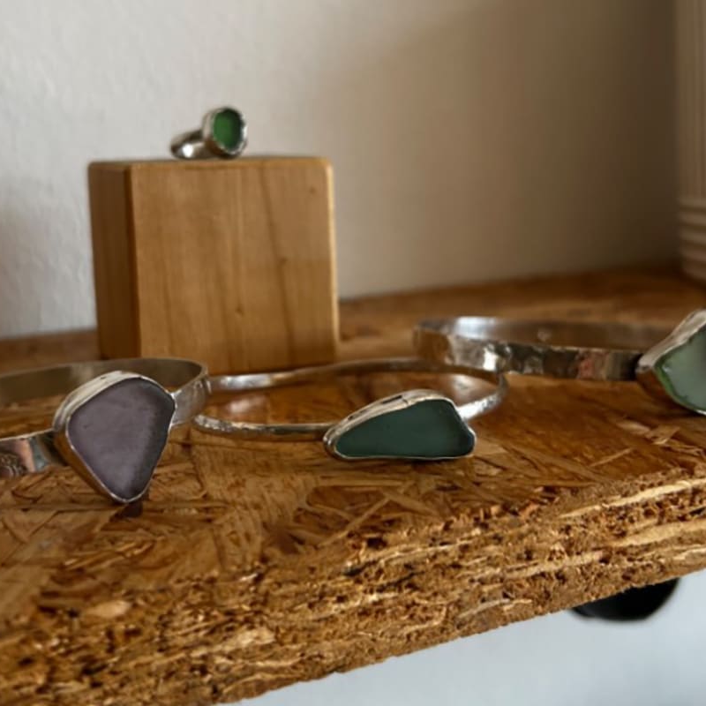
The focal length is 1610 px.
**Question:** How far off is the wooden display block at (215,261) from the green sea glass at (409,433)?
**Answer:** About 0.094 m.

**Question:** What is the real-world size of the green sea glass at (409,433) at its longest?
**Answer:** About 0.022 m.

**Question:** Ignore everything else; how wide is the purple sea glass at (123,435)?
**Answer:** About 0.018 m.

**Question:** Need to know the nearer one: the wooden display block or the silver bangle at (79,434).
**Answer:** The silver bangle.

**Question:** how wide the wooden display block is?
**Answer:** About 0.053 m.

